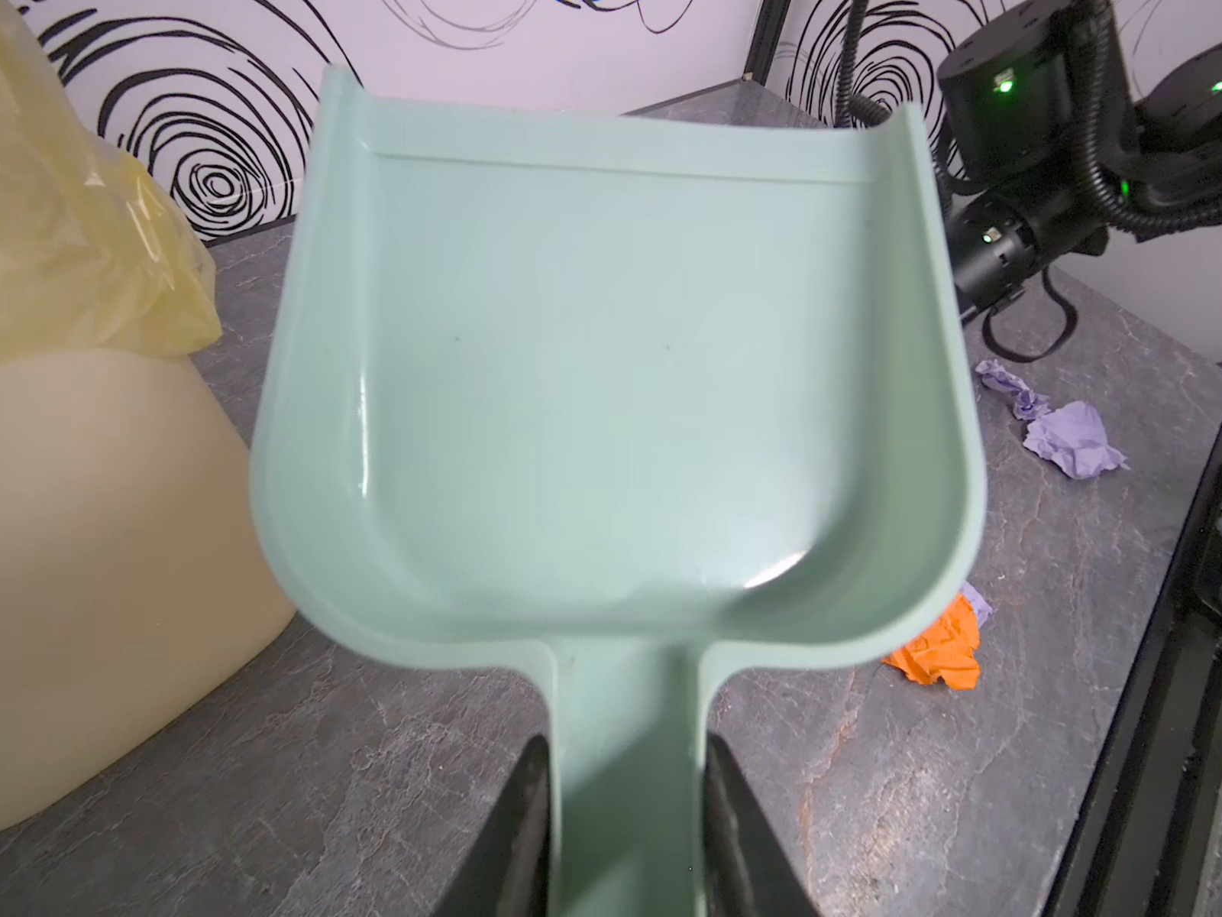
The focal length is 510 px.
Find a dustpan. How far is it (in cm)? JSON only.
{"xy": [615, 456], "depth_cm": 12.4}
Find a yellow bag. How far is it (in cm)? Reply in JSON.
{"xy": [50, 250], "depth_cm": 12.3}
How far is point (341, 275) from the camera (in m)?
0.119
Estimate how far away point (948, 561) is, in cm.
9.5
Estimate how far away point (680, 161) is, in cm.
13.4
